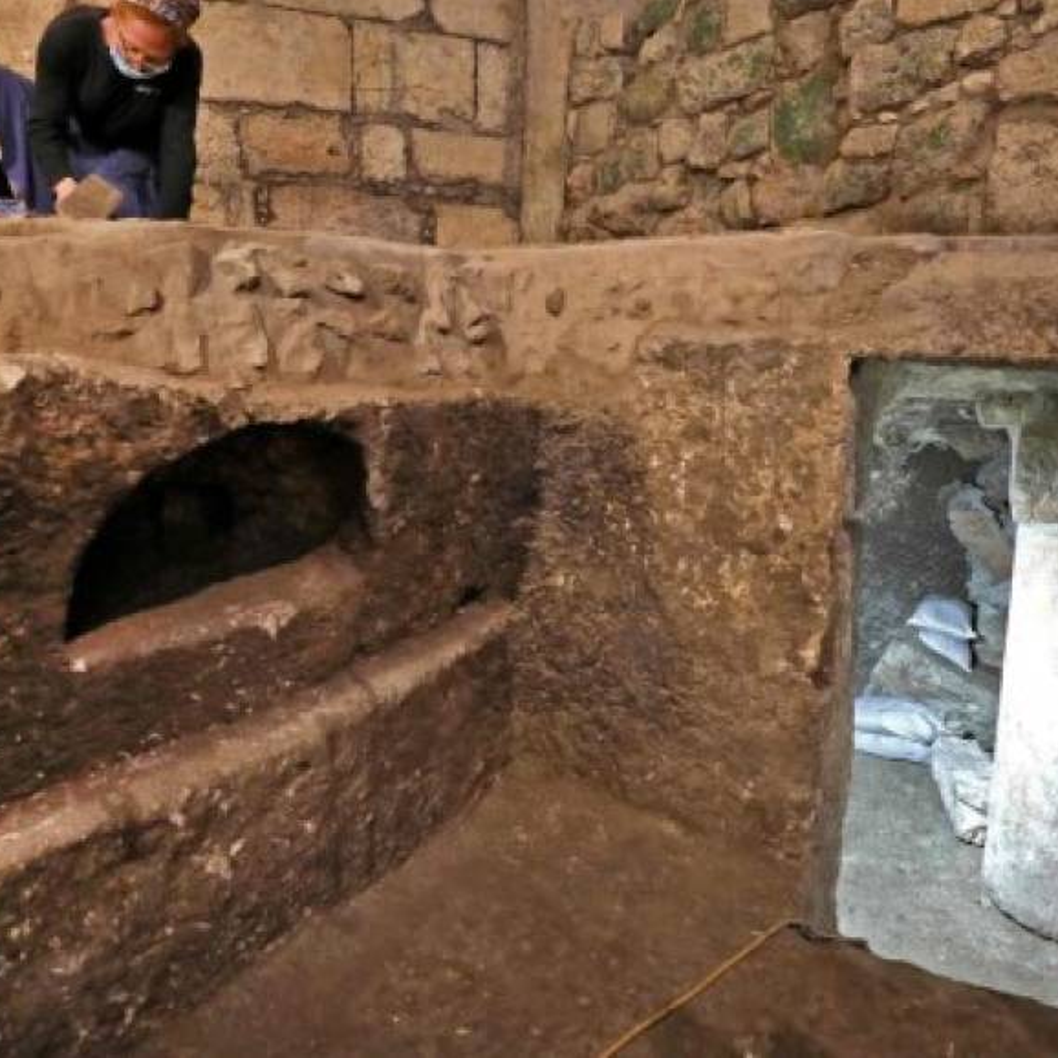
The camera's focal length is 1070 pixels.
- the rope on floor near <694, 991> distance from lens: 2.200 m
